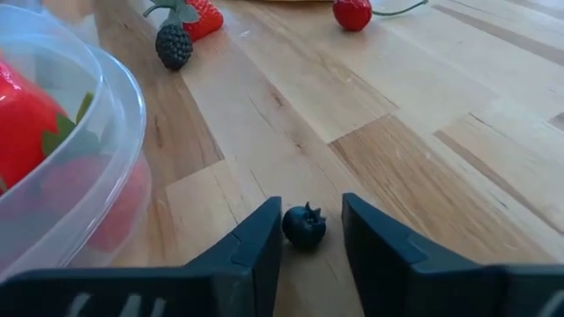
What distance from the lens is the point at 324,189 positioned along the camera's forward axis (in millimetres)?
123

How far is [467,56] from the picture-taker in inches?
6.59

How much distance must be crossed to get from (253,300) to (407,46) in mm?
180

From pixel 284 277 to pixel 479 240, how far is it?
71mm

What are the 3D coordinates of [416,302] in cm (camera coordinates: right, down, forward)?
(2.5, 2.8, 5.5)

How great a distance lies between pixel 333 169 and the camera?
129 millimetres

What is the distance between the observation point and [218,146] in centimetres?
14.9

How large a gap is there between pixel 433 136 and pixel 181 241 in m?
0.121

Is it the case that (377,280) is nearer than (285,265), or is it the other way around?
(377,280)

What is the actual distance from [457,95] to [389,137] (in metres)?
0.049

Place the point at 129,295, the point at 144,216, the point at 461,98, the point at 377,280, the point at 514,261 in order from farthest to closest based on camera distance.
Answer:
the point at 461,98, the point at 144,216, the point at 514,261, the point at 377,280, the point at 129,295

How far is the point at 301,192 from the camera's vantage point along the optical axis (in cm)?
12.4

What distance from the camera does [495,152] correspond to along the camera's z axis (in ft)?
0.406

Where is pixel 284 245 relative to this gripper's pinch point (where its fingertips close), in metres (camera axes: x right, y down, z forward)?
(-0.012, 0.014, 0.001)

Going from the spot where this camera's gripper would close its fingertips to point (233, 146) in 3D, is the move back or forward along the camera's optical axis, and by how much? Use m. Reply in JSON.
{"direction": "forward", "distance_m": 0.038}

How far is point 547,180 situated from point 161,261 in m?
0.156

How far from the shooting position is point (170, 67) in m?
0.199

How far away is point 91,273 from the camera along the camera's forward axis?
35 millimetres

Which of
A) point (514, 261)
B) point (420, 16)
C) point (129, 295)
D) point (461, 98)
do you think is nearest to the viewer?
point (129, 295)

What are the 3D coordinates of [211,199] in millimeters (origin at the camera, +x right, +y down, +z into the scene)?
(-35, 18, 128)

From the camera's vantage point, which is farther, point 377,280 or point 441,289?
point 377,280

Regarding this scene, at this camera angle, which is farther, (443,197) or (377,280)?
(443,197)

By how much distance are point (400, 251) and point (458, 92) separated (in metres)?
0.121

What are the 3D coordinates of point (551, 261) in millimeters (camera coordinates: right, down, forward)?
(88, 34, 94)

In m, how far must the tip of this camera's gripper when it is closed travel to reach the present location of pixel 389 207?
0.030

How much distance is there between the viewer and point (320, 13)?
0.741ft

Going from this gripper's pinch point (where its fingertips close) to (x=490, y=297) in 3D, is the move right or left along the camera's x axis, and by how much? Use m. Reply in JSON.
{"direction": "right", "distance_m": 0.016}
